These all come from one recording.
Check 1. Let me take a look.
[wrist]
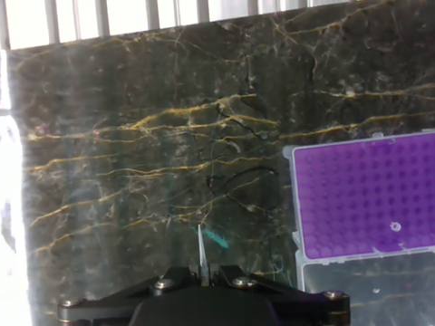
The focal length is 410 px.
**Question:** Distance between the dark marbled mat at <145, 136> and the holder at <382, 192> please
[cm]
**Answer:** 18.4 cm.

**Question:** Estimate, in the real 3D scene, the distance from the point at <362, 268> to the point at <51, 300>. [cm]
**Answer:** 25.8 cm.

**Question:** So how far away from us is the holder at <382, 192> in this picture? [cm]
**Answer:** 29.1 cm.

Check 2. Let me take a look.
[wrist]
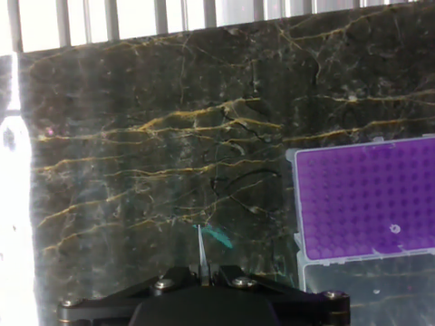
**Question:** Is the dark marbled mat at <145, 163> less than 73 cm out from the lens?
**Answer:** Yes.

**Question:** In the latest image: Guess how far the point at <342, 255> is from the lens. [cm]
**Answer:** 30.3 cm.

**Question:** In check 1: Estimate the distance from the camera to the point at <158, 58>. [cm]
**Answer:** 32.4 cm.

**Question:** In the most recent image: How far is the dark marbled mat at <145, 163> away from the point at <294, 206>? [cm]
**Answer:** 13.0 cm.

